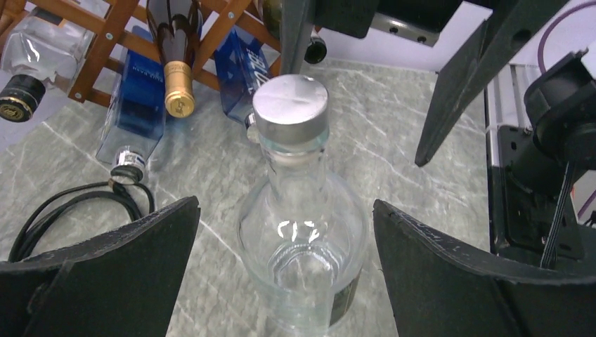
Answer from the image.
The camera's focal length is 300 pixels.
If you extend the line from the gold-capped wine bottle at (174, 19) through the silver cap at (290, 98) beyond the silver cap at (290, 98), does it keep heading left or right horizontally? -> right
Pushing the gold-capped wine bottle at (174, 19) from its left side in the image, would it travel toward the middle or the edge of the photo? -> the middle
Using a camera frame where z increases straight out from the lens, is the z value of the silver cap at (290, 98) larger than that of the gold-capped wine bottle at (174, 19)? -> no
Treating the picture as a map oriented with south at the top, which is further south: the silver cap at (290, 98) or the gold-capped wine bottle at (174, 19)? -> the gold-capped wine bottle
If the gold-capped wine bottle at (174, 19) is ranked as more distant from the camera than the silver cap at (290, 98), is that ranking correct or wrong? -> correct
